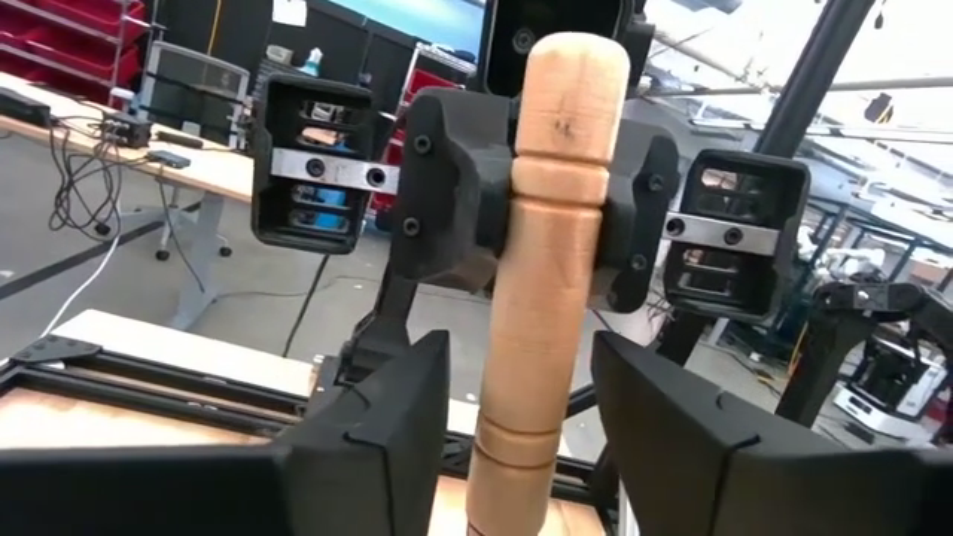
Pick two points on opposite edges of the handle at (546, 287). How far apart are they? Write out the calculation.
True size: about 1.7 cm
Opposite edges: (497, 279), (588, 294)
Size in pixels = sqrt((588 - 497)^2 + (294 - 279)^2) = 92 px
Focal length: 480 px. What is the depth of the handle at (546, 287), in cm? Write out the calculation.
Depth = focal length * true size / size in pixels = 480 * 1.7 / 92 = 8.9 cm
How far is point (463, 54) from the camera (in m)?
4.657
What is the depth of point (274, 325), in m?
2.531
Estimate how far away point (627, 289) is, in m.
0.151
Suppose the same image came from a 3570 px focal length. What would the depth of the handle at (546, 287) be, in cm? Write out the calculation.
Depth = focal length * true size / size in pixels = 3570 * 1.7 / 92 = 66.0 cm
